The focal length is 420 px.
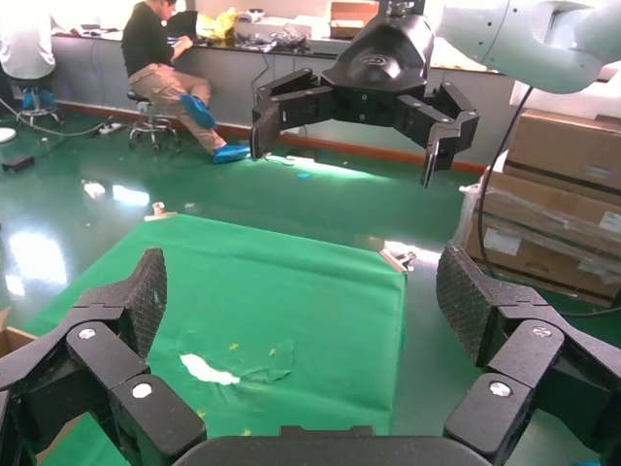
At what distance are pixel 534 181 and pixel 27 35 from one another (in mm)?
2492

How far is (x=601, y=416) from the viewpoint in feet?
0.329

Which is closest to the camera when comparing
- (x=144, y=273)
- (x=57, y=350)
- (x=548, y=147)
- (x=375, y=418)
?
(x=57, y=350)

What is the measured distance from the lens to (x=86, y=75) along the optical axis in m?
2.422

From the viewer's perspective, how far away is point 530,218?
3.918 feet

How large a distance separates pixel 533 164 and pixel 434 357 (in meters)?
0.616

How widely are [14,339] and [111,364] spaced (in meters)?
0.687

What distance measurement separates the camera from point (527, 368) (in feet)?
0.311

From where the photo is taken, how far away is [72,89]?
2.514 meters

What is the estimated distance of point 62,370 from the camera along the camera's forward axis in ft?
0.315

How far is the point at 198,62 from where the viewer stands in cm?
214.0

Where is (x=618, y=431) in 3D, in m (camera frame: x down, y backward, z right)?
(0.043, -0.096, 0.066)

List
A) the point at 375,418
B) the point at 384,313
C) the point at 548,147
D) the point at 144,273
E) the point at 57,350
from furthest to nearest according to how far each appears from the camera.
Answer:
the point at 548,147
the point at 384,313
the point at 375,418
the point at 144,273
the point at 57,350

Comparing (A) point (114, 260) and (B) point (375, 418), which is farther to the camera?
(A) point (114, 260)

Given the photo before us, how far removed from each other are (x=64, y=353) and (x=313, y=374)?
61.8 cm

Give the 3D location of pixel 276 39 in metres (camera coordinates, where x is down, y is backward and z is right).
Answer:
(-0.911, -1.984, -0.165)

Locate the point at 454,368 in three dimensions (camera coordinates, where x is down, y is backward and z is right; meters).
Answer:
(0.269, -0.856, 0.283)

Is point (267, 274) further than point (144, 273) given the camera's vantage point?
Yes

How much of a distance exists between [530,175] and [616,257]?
0.305 metres

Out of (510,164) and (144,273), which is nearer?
(144,273)

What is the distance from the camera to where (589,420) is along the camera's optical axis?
10.2 centimetres

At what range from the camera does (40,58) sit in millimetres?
2221

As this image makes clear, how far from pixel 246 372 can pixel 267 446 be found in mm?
636
